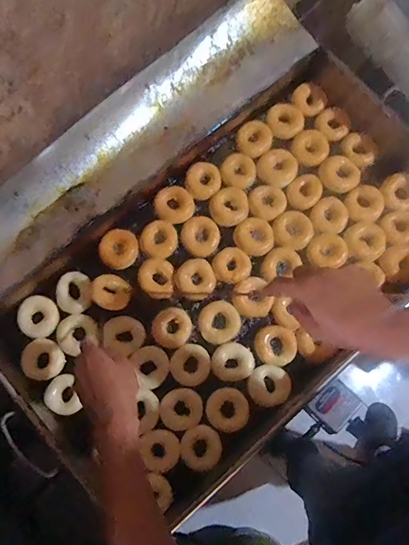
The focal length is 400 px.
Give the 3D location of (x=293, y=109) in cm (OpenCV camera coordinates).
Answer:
(18.4, -33.4, 85.4)

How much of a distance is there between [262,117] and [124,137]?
291 mm

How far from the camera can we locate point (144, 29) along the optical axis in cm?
63.1

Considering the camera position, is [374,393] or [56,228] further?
[374,393]

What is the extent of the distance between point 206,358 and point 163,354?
0.080m

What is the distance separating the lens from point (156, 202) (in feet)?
2.644

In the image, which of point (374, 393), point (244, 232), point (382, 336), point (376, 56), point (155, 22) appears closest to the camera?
point (382, 336)

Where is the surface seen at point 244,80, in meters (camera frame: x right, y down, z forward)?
(0.075, -0.367, 0.794)

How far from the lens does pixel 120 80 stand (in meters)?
0.678

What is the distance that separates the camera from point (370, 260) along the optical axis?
2.561 feet

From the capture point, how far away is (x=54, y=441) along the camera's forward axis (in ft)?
2.013

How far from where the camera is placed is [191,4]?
0.667 metres

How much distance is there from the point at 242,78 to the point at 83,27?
0.346m

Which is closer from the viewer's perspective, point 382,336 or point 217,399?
point 382,336

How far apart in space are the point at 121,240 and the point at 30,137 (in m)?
0.242

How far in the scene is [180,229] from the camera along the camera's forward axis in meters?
0.797

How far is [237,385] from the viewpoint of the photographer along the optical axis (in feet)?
2.365

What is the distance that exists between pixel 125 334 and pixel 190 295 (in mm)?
143

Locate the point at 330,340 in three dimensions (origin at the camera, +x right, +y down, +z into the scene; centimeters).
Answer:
(14.6, 7.9, 46.1)

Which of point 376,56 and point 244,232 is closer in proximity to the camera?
point 244,232

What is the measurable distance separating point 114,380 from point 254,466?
1.110m

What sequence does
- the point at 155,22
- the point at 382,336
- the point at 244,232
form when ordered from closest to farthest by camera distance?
the point at 382,336, the point at 155,22, the point at 244,232

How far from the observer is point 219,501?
1.324 meters
